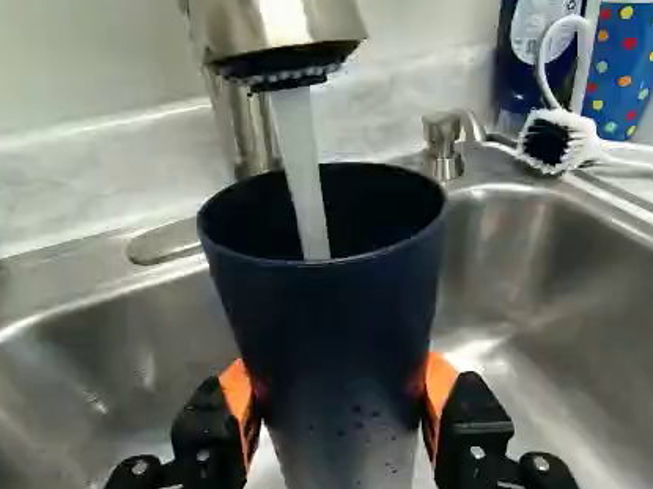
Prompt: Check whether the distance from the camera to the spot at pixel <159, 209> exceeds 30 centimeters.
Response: Yes

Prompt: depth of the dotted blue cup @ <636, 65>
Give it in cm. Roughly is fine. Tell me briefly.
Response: Its depth is about 36 centimeters.

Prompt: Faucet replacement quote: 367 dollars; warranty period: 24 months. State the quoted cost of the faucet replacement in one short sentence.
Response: The faucet replacement is quoted at 367 dollars.

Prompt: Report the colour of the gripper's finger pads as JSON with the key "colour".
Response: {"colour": "orange"}

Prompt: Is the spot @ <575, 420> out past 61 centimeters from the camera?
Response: No

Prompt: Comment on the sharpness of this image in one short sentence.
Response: The image is slightly soft and low in resolution, but the main objects are clear.

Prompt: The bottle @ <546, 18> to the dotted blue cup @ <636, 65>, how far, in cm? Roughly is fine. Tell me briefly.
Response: That's roughly 10 centimeters.

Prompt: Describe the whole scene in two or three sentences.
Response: A gripper holds a dark, tapered cup under a running metal faucet, with water pouring into it. Below is a stainless steel sink, with a light marbled surface behind it. A white-handled brush and a blue container with colourful dots sit at the upper right.

